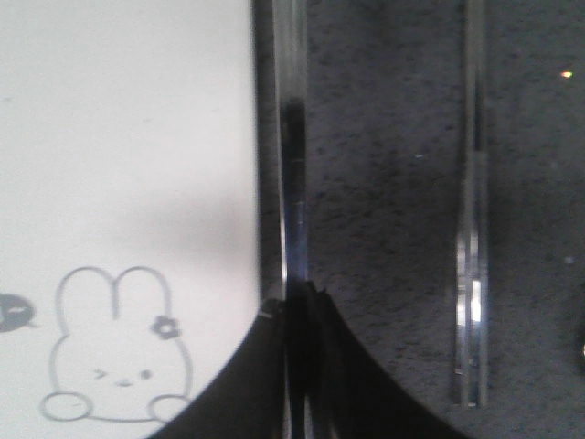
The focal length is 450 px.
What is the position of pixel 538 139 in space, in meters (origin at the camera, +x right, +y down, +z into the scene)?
(0.107, -0.030, 0.195)

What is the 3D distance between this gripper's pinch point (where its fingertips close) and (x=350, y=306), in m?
0.089

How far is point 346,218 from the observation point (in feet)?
0.645

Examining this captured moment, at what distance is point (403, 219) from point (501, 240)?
0.044 m

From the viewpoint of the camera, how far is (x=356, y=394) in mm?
71

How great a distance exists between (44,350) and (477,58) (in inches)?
8.81

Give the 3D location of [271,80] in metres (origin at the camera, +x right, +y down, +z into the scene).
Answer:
(-0.008, -0.054, 0.190)

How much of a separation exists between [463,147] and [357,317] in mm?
87

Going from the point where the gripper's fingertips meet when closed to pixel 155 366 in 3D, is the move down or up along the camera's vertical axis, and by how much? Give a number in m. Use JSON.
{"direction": "down", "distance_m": 0.038}

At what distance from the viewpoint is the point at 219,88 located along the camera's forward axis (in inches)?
7.39

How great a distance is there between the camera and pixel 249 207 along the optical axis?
7.52 inches

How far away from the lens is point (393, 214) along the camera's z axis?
197mm

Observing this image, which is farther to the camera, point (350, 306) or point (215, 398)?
point (350, 306)

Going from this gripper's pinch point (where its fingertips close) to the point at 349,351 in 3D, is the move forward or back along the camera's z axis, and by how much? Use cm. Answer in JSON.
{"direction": "back", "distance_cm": 3.1}

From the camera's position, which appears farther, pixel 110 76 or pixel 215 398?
pixel 110 76

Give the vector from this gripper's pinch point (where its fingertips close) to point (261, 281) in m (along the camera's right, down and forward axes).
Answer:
(-0.015, 0.000, 0.082)

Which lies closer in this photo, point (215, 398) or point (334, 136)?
point (215, 398)

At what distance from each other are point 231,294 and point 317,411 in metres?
0.109

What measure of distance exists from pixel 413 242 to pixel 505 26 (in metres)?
0.098

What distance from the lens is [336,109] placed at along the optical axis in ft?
0.628

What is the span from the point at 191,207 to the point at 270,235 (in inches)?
1.41

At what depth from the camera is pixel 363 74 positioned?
7.49 inches

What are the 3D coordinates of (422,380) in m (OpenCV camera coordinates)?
(0.060, 0.078, 0.205)

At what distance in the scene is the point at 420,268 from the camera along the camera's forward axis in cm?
20.0

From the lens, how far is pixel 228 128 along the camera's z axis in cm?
18.9
